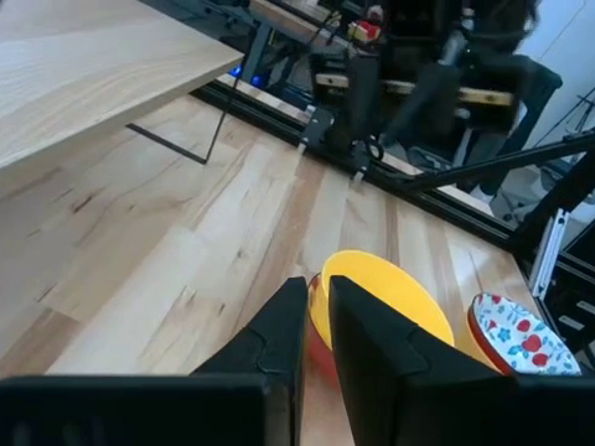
What move in the gripper's own frame would carry the fingertips to the top floral bowl @ (524,348)? No need to be exact. Answer in a sentence.
Along the gripper's own axes, the top floral bowl @ (524,348) is offset from the fingertips by 0.25 metres to the right, 0.22 metres down and 0.27 metres forward.
